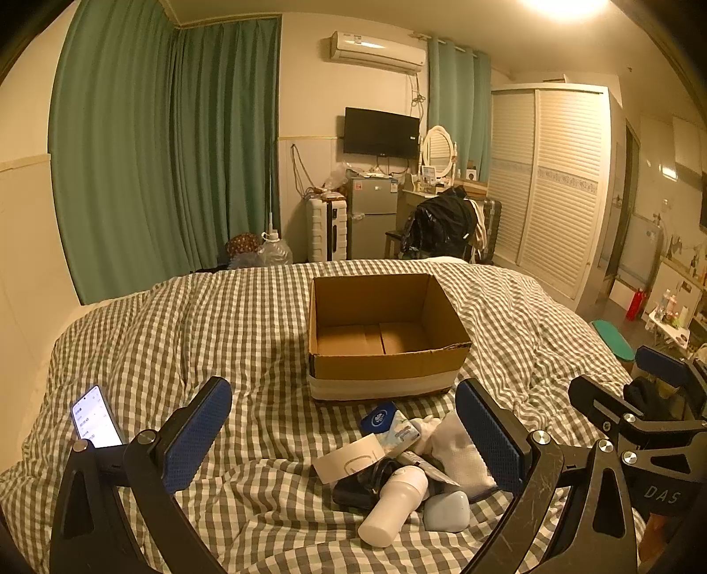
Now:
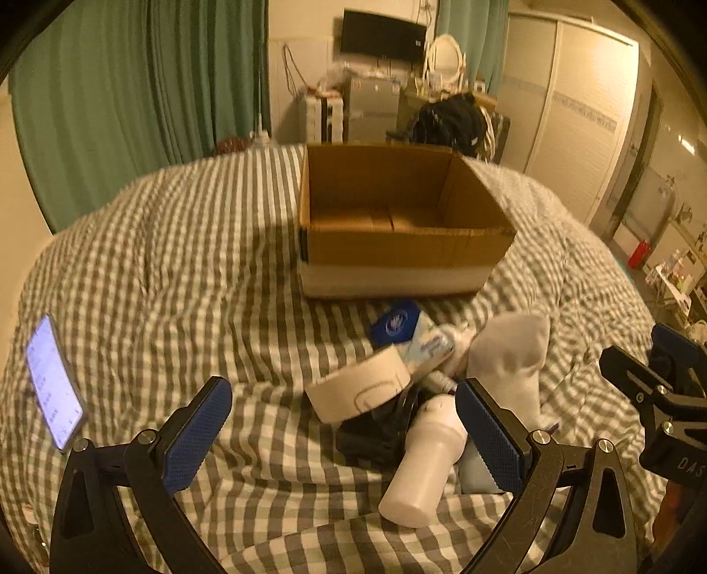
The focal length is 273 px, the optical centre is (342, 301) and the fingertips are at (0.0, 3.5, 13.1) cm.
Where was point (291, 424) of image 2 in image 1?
[302, 485]
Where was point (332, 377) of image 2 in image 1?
[330, 454]
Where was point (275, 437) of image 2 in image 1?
[290, 492]
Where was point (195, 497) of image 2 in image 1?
[226, 534]
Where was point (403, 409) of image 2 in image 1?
[376, 473]
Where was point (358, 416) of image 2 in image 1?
[347, 478]
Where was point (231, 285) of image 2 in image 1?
[255, 386]
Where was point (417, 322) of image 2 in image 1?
[393, 417]
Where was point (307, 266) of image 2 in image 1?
[314, 379]
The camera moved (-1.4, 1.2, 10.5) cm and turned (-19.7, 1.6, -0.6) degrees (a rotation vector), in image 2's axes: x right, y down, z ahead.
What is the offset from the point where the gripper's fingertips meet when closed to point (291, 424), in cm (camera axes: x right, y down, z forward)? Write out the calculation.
Same point in image 1: (302, 485)
Lens distortion: too large to triangulate
Depth by eye ≈ 18.7 cm
Right of the camera ≈ -3.9 cm
Down from the camera ≈ 9.2 cm
Offset = (right, down, depth) - fingertips = (-3.9, 9.2, 18.7) - (0.0, 3.5, 13.1) = (-3.9, 5.7, 5.6) cm
Between the fingers? no
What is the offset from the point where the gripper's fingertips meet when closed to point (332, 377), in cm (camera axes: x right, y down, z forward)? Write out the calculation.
Same point in image 1: (330, 454)
Lens distortion: too large to triangulate
Depth by eye ≈ 17.2 cm
Right of the camera = (x - centre x) · depth / focal length = (332 - 342) · 17.2 / 273 = -0.6 cm
Down from the camera = (y - centre y) · depth / focal length = (377 - 301) · 17.2 / 273 = 4.8 cm
Offset = (right, down, depth) - fingertips = (-0.6, 4.8, 17.2) - (0.0, 3.5, 13.1) = (-0.6, 1.3, 4.1) cm
Between the fingers? no
